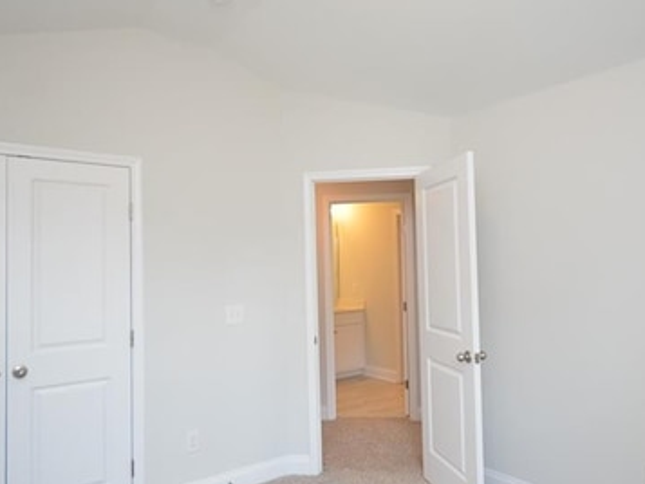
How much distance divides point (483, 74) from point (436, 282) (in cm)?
119

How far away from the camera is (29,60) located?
2.62 metres

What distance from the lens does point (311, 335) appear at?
3.40 metres

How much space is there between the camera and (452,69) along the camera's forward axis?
278 centimetres

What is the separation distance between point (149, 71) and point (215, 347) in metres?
1.64

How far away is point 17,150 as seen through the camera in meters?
2.57

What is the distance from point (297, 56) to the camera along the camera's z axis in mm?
2985

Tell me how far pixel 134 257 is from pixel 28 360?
70 centimetres

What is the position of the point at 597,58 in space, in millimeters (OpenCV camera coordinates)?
(1326, -882, 2414)

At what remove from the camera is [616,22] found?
2.15 metres

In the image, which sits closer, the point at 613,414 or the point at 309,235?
the point at 613,414

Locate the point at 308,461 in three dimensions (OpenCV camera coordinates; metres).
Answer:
(-0.09, 1.43, 3.35)

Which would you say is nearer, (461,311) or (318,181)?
(461,311)

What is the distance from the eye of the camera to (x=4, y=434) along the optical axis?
2519 mm

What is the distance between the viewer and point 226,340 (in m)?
3.18

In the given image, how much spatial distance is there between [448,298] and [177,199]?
1.65 metres

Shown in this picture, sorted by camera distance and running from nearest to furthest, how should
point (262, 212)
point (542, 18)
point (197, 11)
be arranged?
point (542, 18) → point (197, 11) → point (262, 212)

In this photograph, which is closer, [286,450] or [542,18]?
[542,18]

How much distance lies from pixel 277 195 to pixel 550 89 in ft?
5.79

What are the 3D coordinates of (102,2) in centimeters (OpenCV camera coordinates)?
(-101, -110, 245)

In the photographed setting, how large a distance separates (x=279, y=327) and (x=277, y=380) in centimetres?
34

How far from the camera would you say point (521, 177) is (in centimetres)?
292

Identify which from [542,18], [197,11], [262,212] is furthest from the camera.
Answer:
[262,212]
